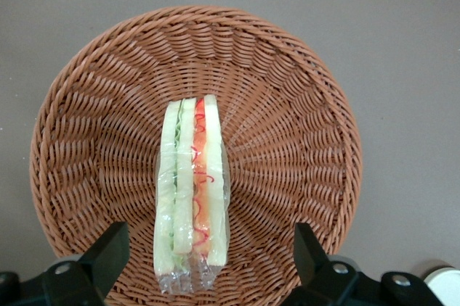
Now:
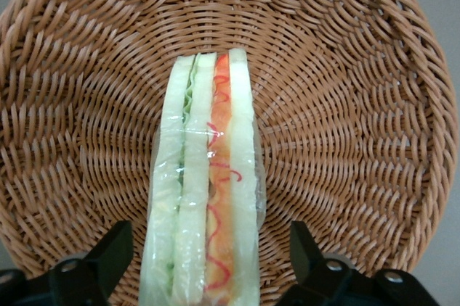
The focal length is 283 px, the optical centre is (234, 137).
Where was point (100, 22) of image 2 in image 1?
[114, 80]
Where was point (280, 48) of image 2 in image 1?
[240, 91]
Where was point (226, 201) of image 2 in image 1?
[204, 194]
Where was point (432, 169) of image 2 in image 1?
[346, 169]
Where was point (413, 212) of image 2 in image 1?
[339, 200]
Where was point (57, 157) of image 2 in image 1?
[83, 178]
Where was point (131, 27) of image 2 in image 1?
[135, 82]
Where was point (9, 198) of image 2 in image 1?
[53, 207]
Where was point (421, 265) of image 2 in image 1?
[363, 245]
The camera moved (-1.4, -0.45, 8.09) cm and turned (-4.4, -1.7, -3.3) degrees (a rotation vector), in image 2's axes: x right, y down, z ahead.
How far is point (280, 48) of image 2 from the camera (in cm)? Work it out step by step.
In image 1: (240, 91)
Lens distortion: small
Without the rotation = (240, 91) rotated by (4.4, 1.7, 3.3) degrees = (252, 69)
Parallax in x = 252 - 280 = -28 px
Pixels from centre = 252 - 234 = 18 px
Depth = (focal length × move right - pixels from centre × move ahead) / parallax = (283 × (-1.4) - 18 × 8.09) / (-28) = (-396.2 - 145.62) / (-28) = -541.82 / (-28) = 19.4 cm
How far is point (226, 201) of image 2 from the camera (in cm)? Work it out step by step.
In image 1: (204, 194)
Lens distortion: small
Without the rotation = (204, 194) rotated by (4.4, 1.7, 3.3) degrees = (210, 170)
Parallax in y = 170 - 201 = -31 px
Pixels from centre = 170 - 137 = 33 px
Depth = (focal length × move down - pixels from centre × move ahead) / parallax = (283 × (-0.45) - 33 × 8.09) / (-31) = (-127.35 - 266.97) / (-31) = -394.32 / (-31) = 12.7 cm
